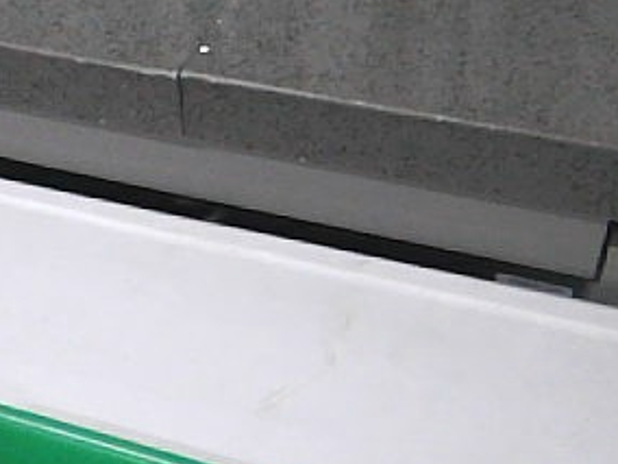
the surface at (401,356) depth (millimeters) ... 534
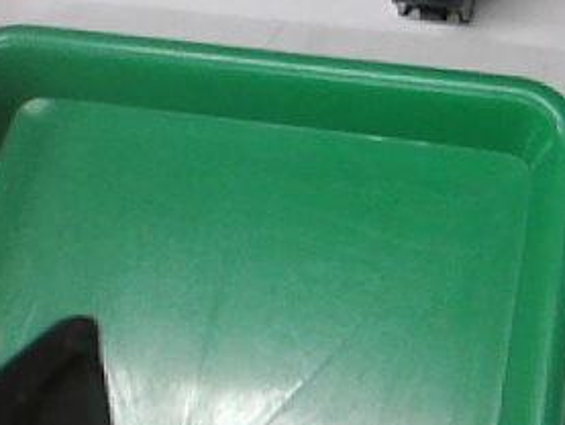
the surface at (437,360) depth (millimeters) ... 347
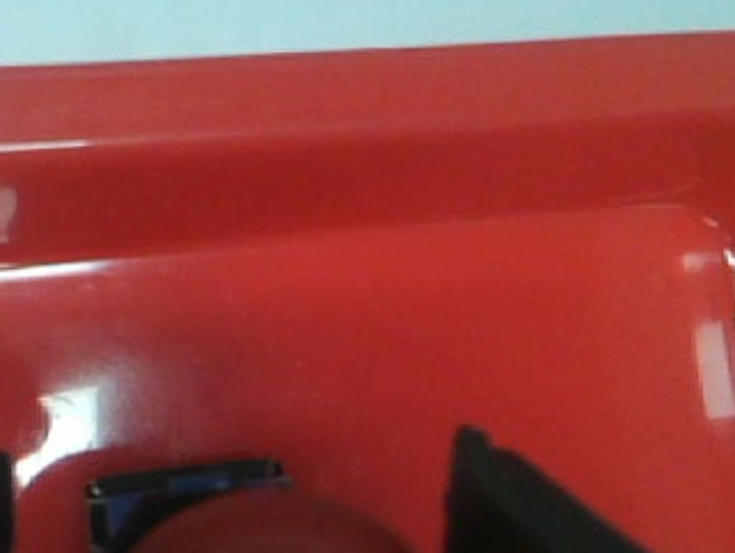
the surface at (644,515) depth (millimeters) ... 218
